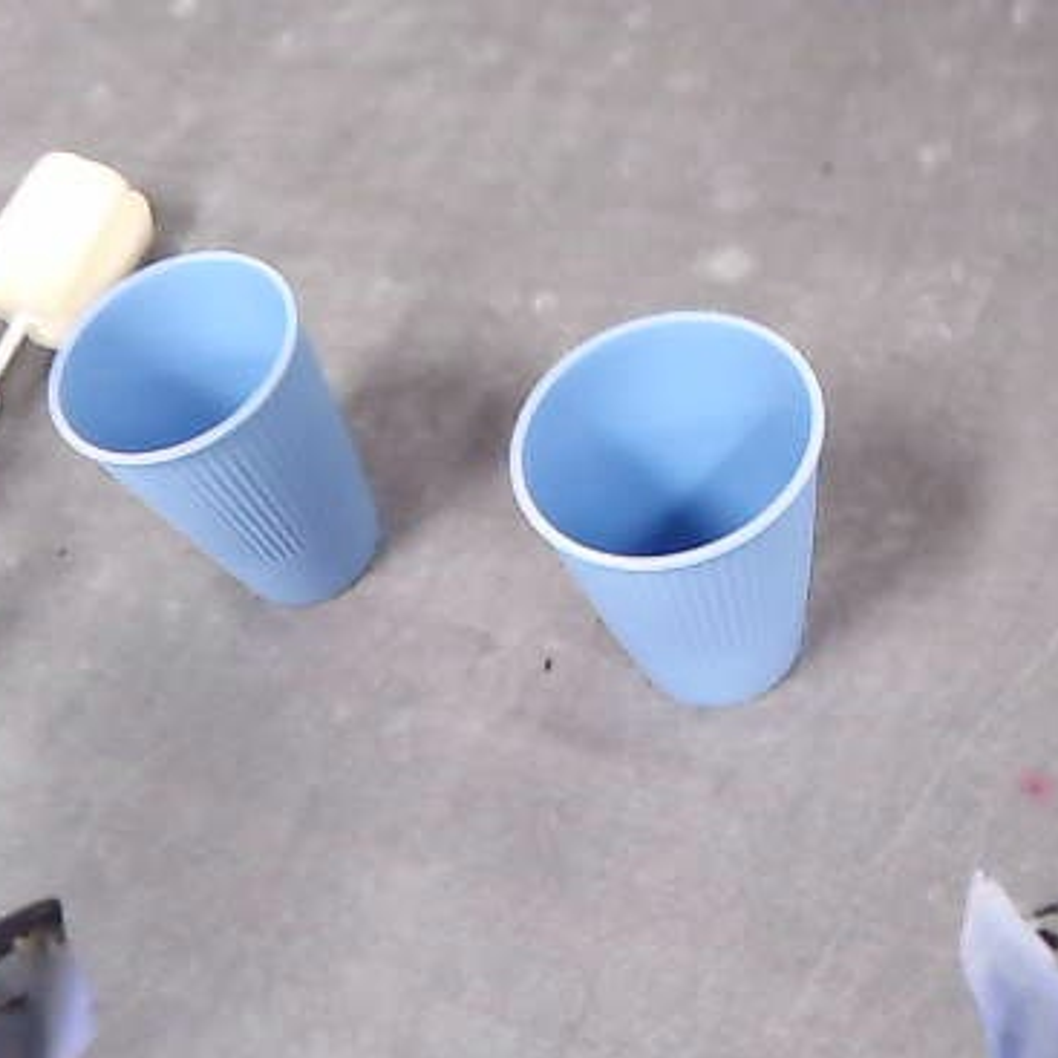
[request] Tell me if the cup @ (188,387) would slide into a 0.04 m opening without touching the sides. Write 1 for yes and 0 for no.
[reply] 0
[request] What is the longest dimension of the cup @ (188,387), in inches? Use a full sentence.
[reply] The maximum extent of the cup @ (188,387) is roughly 4.6 in.
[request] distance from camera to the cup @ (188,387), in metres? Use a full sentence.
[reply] In this image, the depth of the cup @ (188,387) is roughly 0.453 m.
